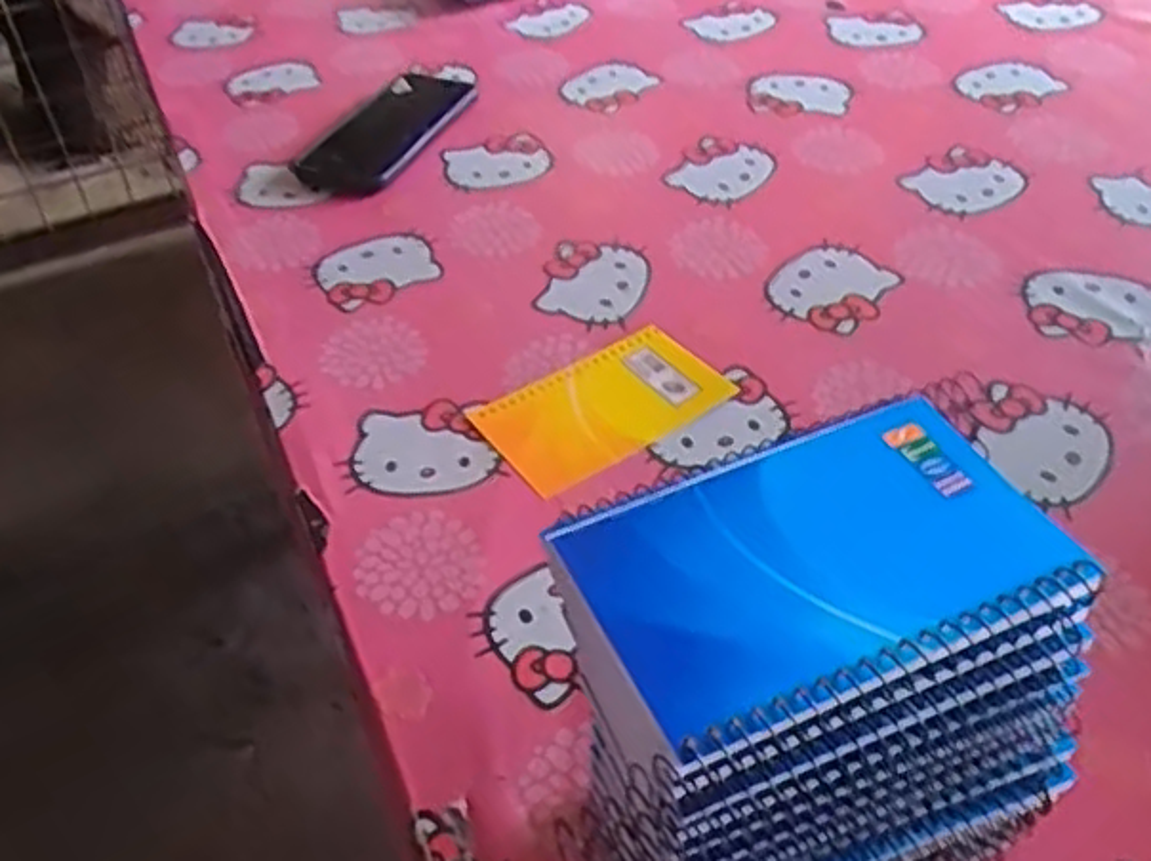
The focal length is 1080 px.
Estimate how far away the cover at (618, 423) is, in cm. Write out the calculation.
Edges: (501, 457), (707, 363)
True span ≈ 12.4 cm
Span in the image = √((707 − 501)² + (457 − 363)²) = 226 px
Distance = focal length × true span / span in the image = 1080 × 12.4 / 226 = 59.3 cm
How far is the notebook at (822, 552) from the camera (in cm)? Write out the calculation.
Edges: (614, 658), (1034, 504)
True span ≈ 12.6 cm
Span in the image = √((1034 − 614)² + (658 − 504)²) = 447 px
Distance = focal length × true span / span in the image = 1080 × 12.6 / 447 = 30.4 cm
